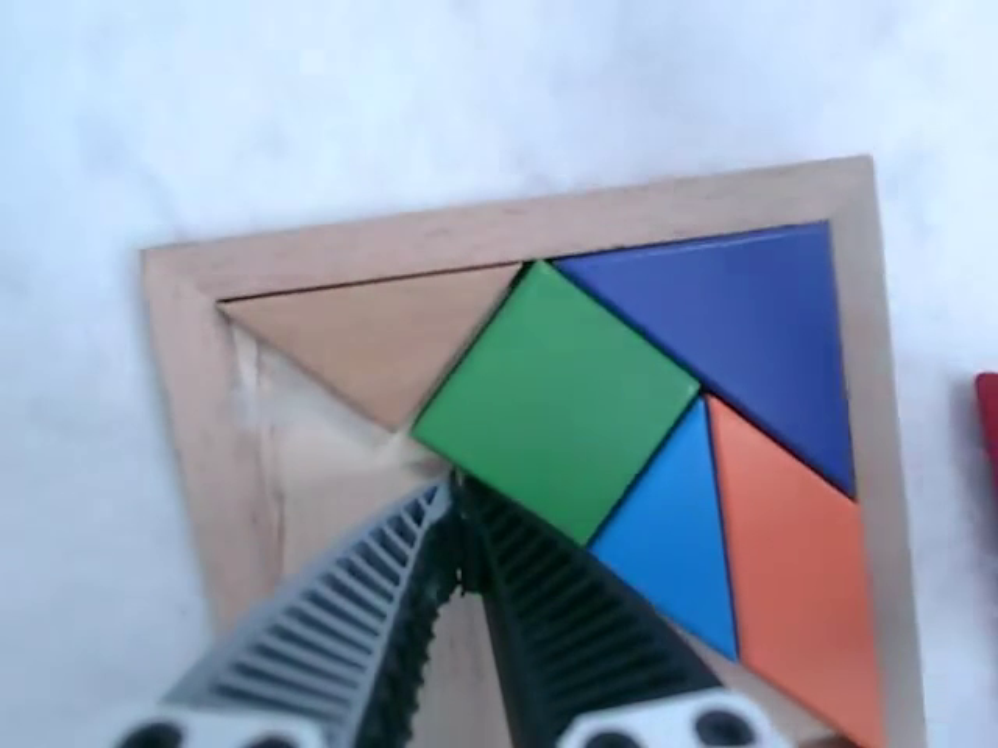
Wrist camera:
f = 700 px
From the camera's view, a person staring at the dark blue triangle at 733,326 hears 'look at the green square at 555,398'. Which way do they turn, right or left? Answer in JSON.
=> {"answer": "left"}
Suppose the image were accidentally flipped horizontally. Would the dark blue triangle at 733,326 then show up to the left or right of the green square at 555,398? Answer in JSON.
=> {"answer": "left"}
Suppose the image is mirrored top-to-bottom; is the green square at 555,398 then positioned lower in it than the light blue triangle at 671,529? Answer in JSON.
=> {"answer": "yes"}
